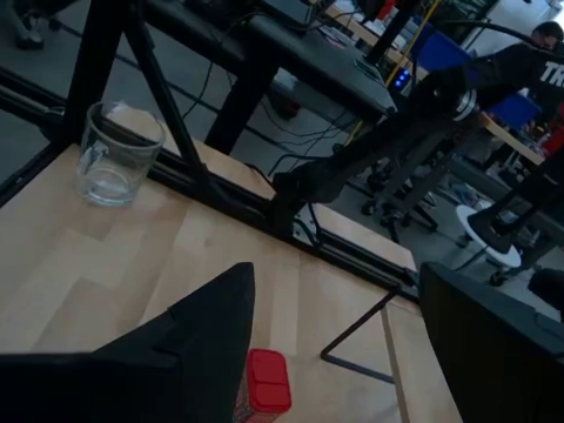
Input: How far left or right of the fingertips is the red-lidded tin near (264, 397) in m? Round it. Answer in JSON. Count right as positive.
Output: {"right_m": -0.05}
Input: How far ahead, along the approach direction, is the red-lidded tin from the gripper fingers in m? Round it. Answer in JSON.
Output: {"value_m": 0.20}
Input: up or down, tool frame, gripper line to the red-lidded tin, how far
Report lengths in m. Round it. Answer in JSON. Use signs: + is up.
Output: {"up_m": -0.25}
